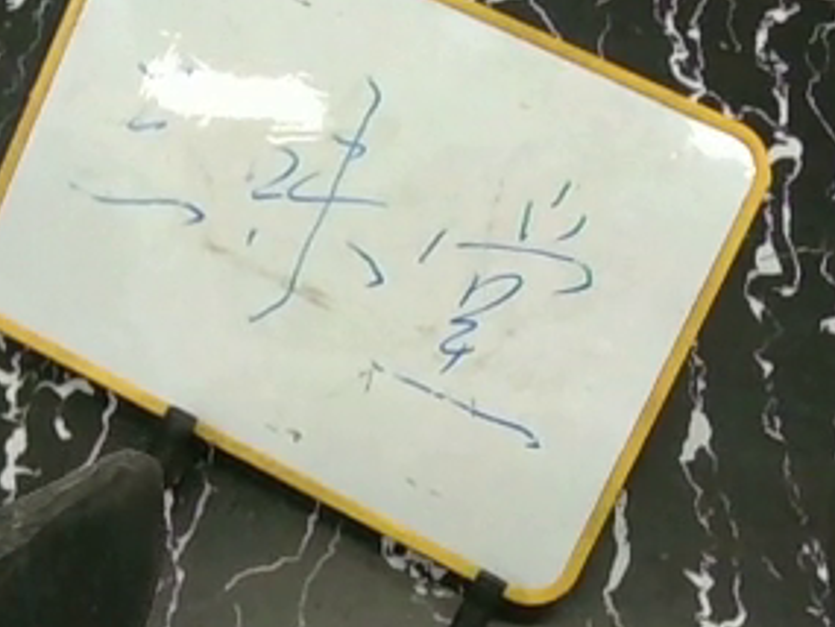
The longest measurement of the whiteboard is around 29.6 centimetres.
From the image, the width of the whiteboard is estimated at 20.9 centimetres.
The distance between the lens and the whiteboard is 47.5 centimetres.
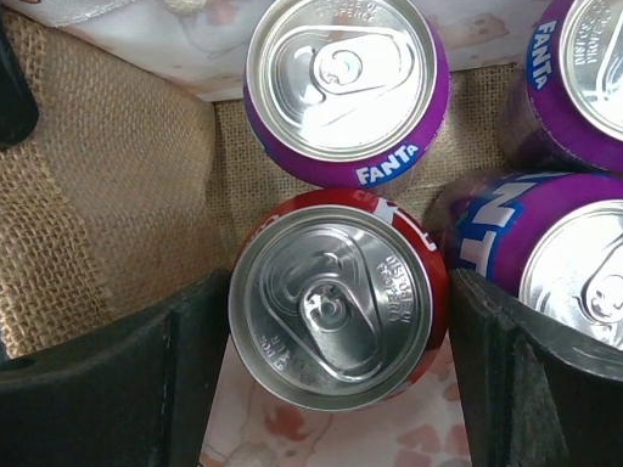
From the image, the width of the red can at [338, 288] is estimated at 5.7 centimetres.
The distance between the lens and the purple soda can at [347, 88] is 13.1 centimetres.
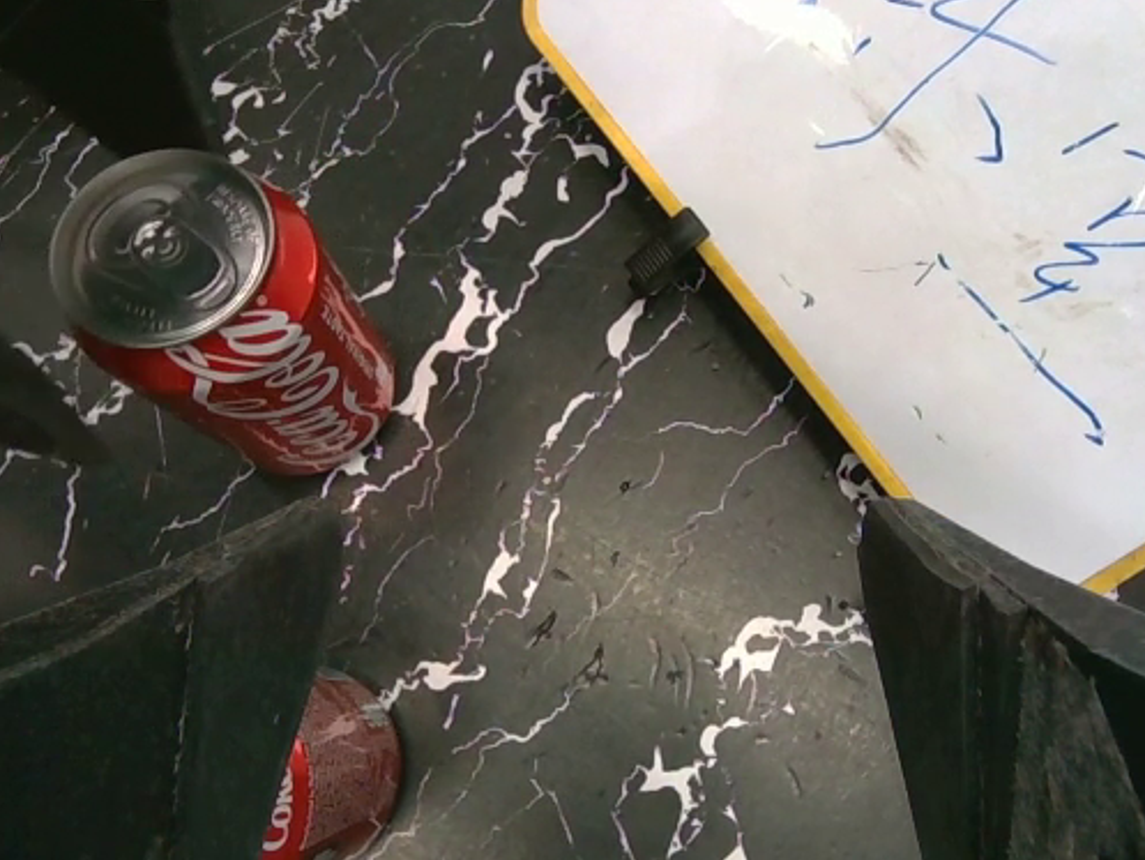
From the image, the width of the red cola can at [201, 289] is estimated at 6.1 centimetres.
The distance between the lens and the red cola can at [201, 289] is 21.7 centimetres.
